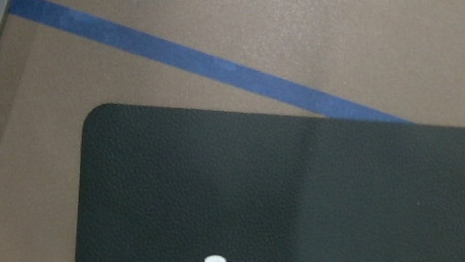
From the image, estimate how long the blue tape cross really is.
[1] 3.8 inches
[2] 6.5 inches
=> 2
